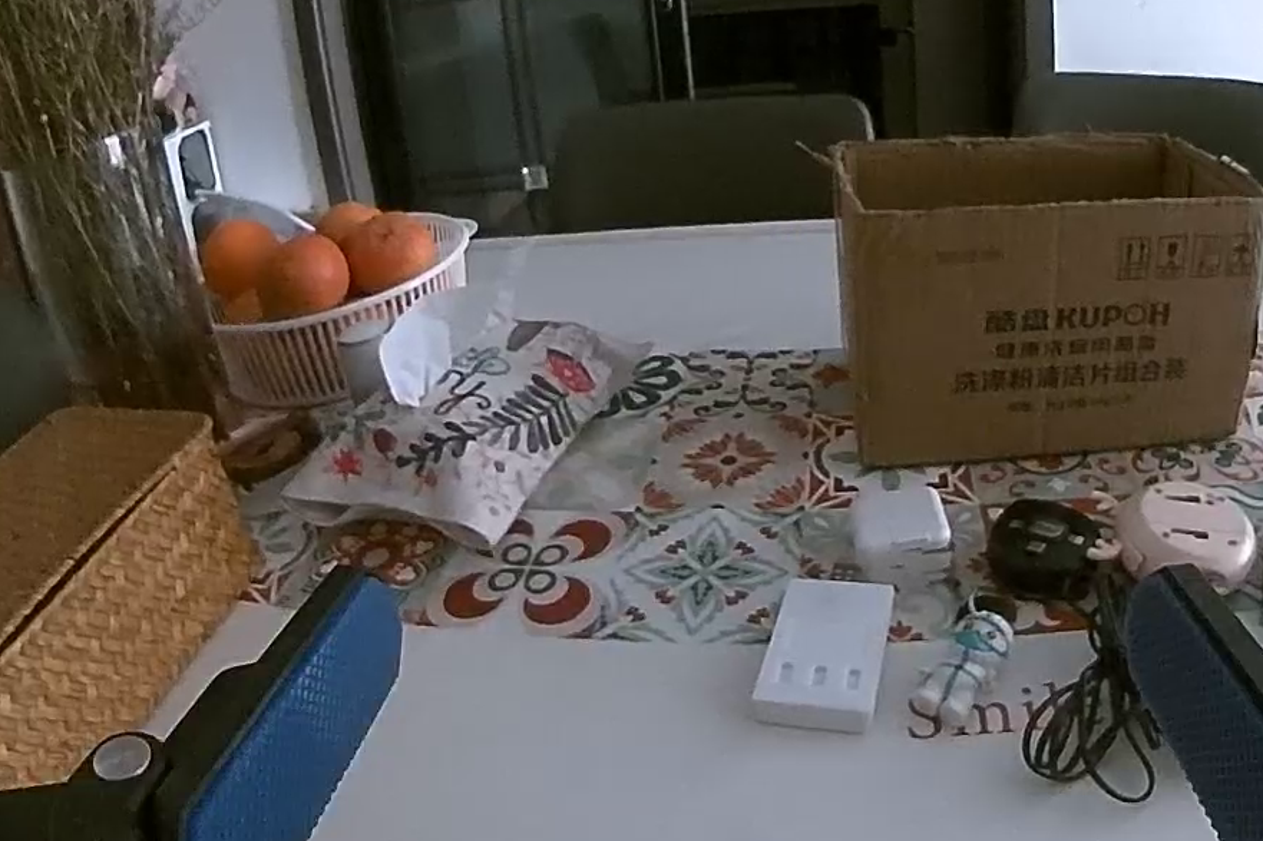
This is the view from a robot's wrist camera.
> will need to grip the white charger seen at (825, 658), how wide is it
roughly 0.048 metres
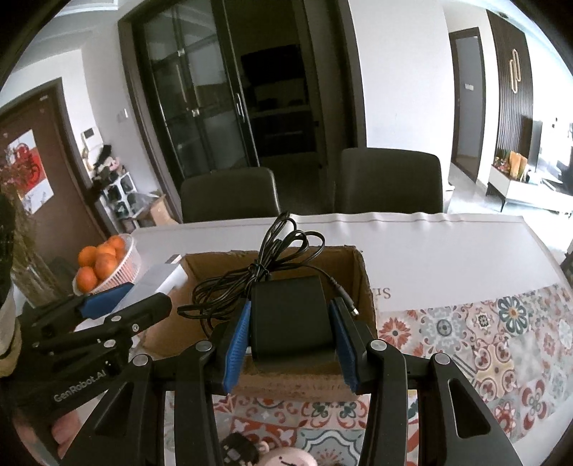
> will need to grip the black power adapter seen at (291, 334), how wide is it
roughly 0.040 metres
